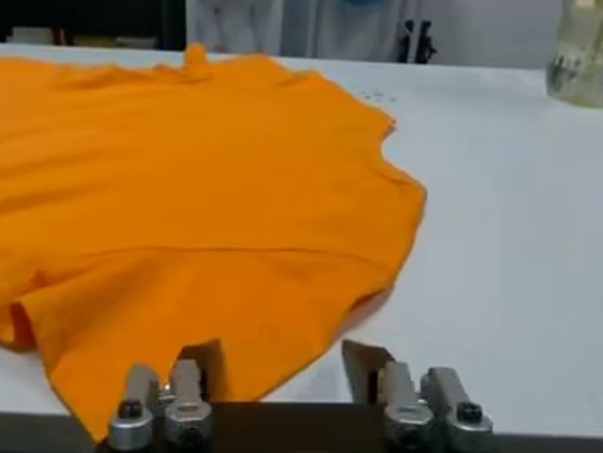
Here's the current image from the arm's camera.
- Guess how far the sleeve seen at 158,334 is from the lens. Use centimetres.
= 22.8
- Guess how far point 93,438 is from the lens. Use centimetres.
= 19.4
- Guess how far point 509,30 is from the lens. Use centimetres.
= 200.0
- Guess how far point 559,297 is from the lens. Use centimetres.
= 28.9
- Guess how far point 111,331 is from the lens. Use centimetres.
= 22.6
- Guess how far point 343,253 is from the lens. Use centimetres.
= 29.4
